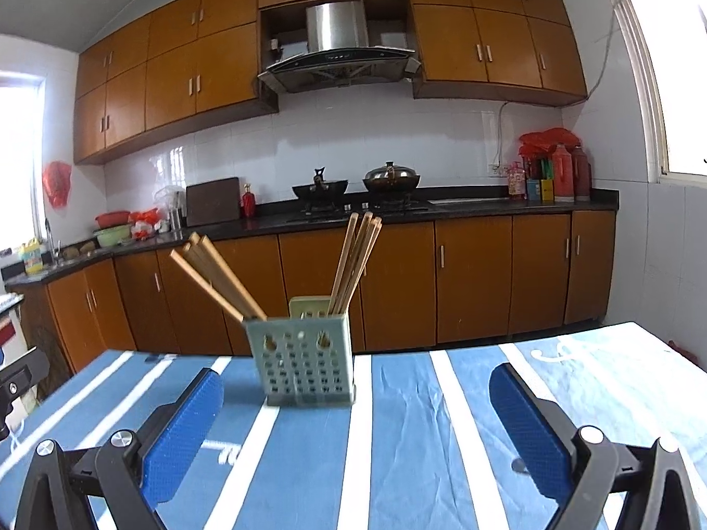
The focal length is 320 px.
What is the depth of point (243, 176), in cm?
200.6
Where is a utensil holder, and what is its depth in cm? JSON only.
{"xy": [301, 352], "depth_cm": 39.7}
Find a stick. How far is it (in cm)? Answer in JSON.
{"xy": [338, 273], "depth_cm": 35.3}
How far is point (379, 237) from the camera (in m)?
1.518
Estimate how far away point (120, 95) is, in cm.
148.4
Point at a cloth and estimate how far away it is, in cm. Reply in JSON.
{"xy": [393, 503], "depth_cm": 26.0}
